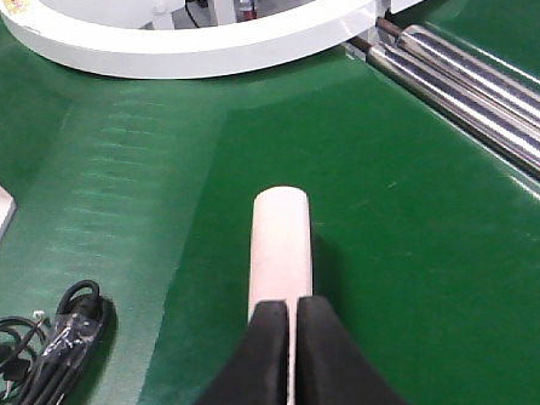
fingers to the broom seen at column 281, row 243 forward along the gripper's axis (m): 0.239
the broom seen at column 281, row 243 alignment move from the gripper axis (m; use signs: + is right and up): (-0.001, -0.095)
